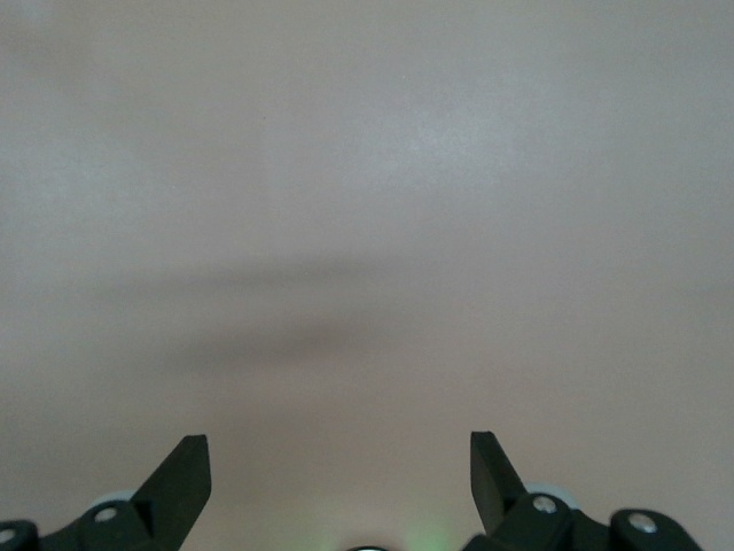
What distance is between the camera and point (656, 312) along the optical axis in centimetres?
63.4

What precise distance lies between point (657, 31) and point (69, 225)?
0.834 meters

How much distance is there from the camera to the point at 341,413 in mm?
673

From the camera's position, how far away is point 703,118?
58.2cm

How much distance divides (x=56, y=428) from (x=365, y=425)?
1.567ft

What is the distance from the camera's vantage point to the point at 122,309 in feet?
2.125

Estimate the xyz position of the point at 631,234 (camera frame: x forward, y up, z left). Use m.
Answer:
(0.614, 0.059, -0.364)

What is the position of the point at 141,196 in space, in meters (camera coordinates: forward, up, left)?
(0.617, 0.112, 0.319)

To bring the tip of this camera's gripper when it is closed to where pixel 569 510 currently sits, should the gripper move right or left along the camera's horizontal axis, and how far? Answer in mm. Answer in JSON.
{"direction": "right", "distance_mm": 56}

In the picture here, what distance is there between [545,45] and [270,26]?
0.358 metres

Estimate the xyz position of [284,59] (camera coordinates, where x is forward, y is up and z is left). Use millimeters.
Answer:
(580, 286, 112)

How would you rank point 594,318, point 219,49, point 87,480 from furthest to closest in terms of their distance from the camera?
1. point 87,480
2. point 594,318
3. point 219,49

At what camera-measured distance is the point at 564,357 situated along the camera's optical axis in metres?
0.650

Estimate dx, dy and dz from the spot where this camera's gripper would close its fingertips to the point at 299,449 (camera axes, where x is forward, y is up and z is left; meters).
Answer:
(0.520, -0.206, 0.097)

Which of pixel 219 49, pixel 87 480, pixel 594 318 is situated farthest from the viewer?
pixel 87 480

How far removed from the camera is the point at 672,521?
0.097 m

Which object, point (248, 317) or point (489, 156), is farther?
point (248, 317)

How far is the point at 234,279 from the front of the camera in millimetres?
638

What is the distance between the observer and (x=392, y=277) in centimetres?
63.3

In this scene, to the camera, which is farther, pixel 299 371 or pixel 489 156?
pixel 299 371

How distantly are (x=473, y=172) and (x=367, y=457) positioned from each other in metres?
0.452

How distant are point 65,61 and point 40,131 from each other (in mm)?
100

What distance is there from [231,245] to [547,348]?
481 millimetres

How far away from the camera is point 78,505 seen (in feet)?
2.292

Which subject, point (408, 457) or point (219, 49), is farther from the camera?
point (408, 457)

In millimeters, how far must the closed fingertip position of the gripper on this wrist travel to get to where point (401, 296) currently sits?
479

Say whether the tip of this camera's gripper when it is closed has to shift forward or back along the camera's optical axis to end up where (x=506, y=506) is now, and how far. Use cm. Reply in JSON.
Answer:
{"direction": "back", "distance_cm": 5.0}
